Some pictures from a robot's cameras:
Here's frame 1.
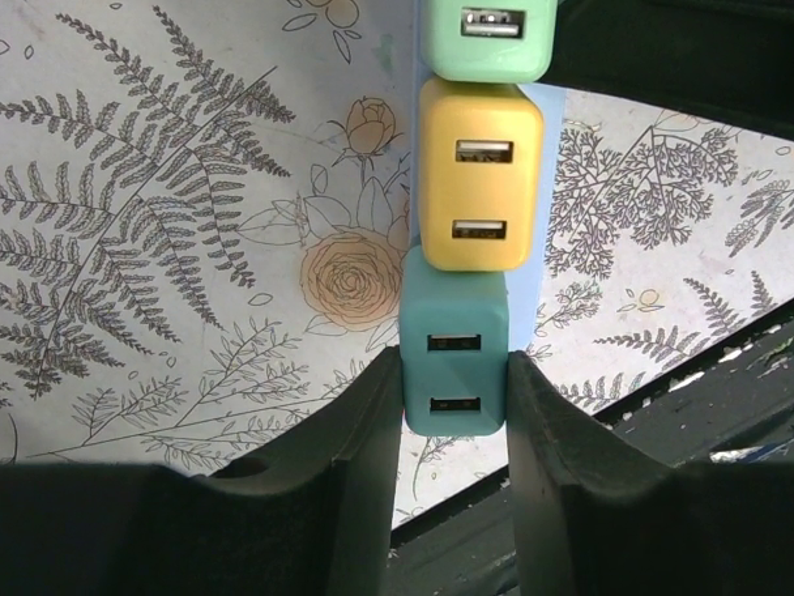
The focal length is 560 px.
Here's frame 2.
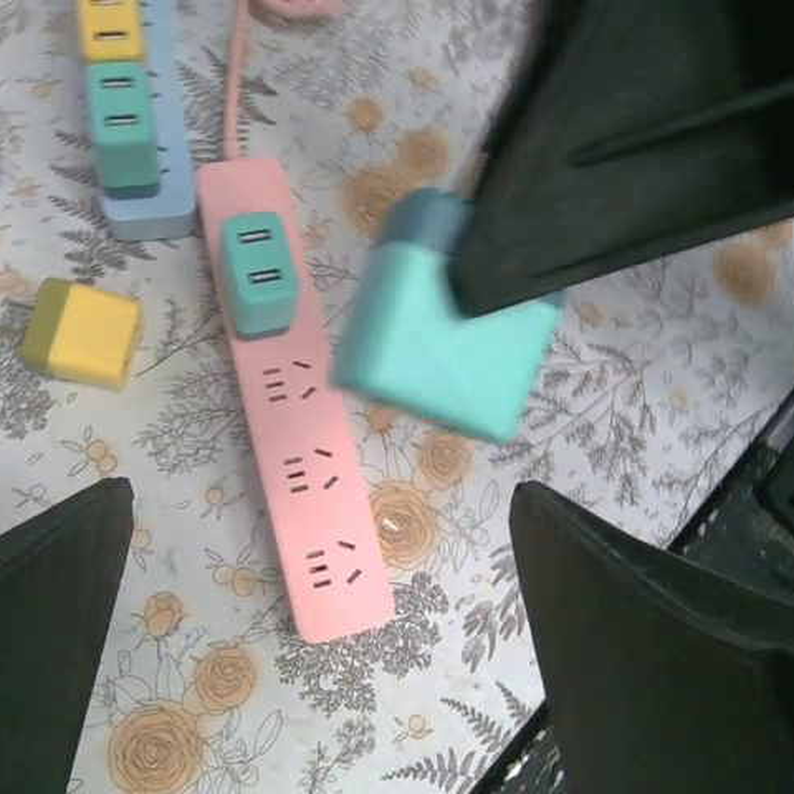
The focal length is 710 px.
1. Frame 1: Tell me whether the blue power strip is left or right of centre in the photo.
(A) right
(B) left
(A) right
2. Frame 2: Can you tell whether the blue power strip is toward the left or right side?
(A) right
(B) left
(B) left
